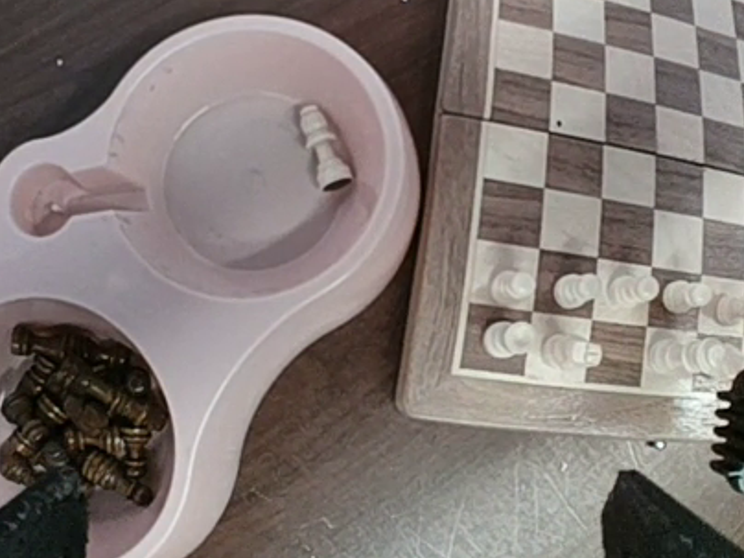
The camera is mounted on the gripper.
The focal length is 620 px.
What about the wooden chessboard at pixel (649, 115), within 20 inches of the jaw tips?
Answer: Yes
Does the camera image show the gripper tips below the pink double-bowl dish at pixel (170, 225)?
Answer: Yes
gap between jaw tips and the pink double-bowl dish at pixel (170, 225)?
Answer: 9 inches
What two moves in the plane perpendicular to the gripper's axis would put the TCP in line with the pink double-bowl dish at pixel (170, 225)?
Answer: Left 3 inches, down 2 inches
